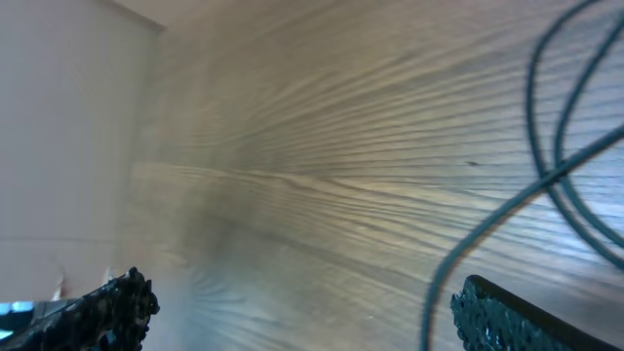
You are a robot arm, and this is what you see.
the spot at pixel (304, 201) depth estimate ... 35.7cm
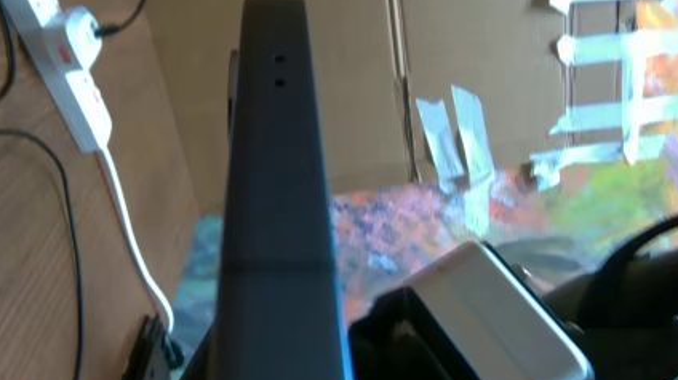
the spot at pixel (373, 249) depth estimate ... 117.7cm
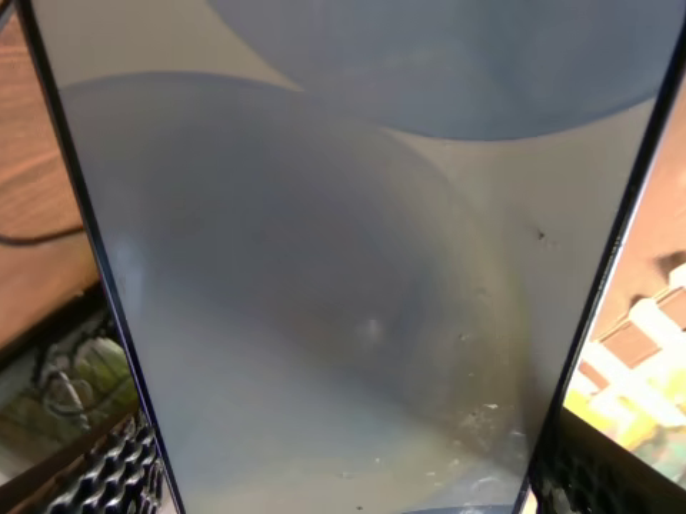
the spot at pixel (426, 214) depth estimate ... 7.4cm
